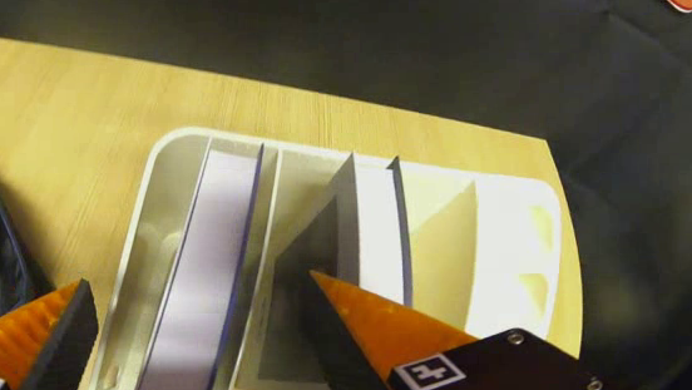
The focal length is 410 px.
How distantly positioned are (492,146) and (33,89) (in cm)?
65.6

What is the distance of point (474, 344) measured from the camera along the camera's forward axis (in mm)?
105

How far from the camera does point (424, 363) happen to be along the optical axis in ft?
0.323

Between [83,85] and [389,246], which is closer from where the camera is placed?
[389,246]

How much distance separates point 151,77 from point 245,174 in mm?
369

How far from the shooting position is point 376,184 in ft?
0.695

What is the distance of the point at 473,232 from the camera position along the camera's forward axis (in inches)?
11.67

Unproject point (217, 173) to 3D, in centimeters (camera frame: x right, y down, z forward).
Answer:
(-5.9, -1.1, 17.9)

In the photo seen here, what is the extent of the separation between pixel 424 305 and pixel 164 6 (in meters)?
0.431

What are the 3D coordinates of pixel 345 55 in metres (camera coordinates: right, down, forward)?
(0.006, -0.180, 0.450)

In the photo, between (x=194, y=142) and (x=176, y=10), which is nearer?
(x=194, y=142)

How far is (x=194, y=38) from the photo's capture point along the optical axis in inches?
16.46

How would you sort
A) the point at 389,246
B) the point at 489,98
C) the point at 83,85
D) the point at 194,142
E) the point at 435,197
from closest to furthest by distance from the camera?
the point at 389,246 < the point at 194,142 < the point at 435,197 < the point at 83,85 < the point at 489,98

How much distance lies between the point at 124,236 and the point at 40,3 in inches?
13.83

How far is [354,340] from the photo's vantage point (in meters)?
0.119

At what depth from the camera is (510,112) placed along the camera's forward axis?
1.819 feet

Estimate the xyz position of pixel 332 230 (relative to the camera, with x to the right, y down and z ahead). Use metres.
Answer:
(-0.007, 0.022, 0.226)

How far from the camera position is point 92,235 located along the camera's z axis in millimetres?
348

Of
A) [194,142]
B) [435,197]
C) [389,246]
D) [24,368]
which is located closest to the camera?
[24,368]

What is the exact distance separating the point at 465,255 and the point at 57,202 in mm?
393

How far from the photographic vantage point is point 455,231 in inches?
12.41

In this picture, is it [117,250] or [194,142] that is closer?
[194,142]
